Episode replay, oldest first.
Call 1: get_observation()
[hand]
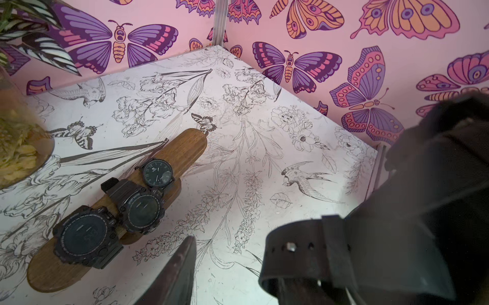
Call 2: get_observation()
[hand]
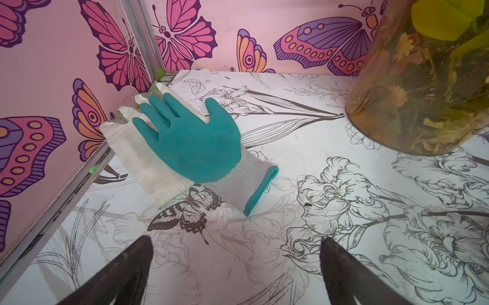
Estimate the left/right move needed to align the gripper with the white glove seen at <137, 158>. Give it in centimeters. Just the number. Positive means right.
-12.9
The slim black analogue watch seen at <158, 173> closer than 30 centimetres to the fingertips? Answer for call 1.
yes
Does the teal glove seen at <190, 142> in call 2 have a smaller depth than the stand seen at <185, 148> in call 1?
yes
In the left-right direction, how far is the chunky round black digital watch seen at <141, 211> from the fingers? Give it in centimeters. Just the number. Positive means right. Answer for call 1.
-11.8
